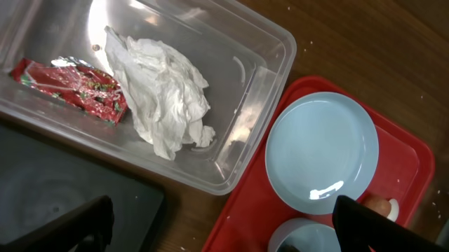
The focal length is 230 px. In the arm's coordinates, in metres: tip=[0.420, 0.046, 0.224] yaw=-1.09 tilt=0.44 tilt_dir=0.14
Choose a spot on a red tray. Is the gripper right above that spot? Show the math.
Red tray: pixel (255, 213)
Where the gripper would land: (199, 145)
Offset right in the picture ≈ 0.086 m
Offset up in the picture ≈ -0.109 m
Picture right, in the arm's axes = (cos(yaw), sin(yaw)) = (cos(-1.09), sin(-1.09)) = (0.462, -0.887)
Picture up, in the arm's axes = (-sin(yaw), cos(yaw)) = (0.887, 0.462)
Move = offset right · picture right + offset up · picture up = 0.086 · (0.462, -0.887) + (-0.109) · (0.887, 0.462) = (-0.057, -0.127) m
Target = tip + move = (0.420, 0.046) + (-0.057, -0.127) = (0.363, -0.081) m
Distance to move = √((-0.057)² + (-0.127)²) = 0.139 m
Lined up (within 0.02 m)? 0.139 ≥ 0.02, so no
